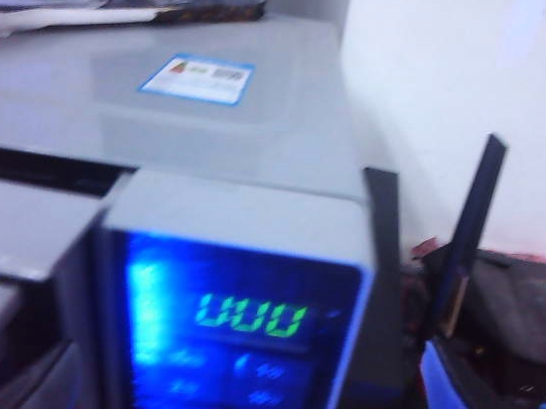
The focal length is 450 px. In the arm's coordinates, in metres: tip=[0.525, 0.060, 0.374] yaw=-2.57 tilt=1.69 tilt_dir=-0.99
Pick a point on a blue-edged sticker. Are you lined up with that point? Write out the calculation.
Blue-edged sticker: pixel (193, 76)
Going straight down, the gripper lands at: (249, 364)
Gap right in the image ≈ -0.050 m
Gap up in the image ≈ 0.170 m
Image right, in the arm's axes = (cos(yaw), sin(yaw)) = (cos(-2.57), sin(-2.57)) = (-0.841, -0.541)
Image up, in the arm's axes = (-sin(yaw), cos(yaw)) = (0.541, -0.841)
Move = gap right * image right + gap up * image up = -0.050 * (-0.841, -0.541) + 0.170 * (0.541, -0.841) = (0.134, -0.116) m
Goal = tip + move = (0.525, 0.060) + (0.134, -0.116) = (0.659, -0.056) m
Distance to move = sqrt(0.134^2 + (-0.116)^2) = 0.177 m
Lined up (within 0.02 m)? 0.177 >= 0.02, so no
